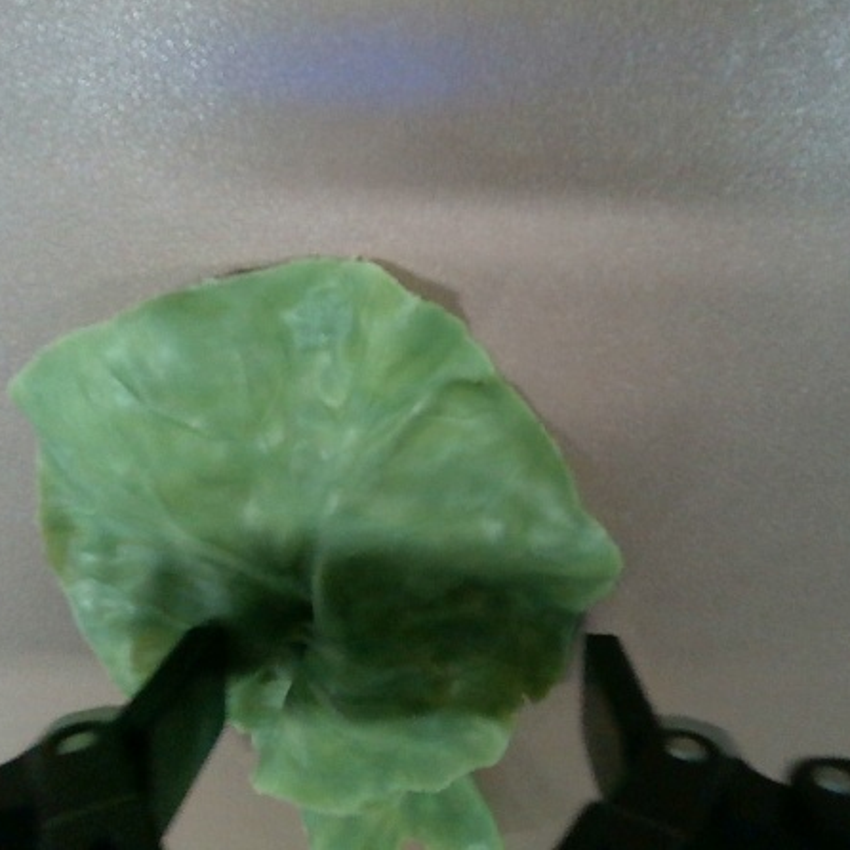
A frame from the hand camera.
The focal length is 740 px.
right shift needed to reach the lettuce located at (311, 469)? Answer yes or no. no
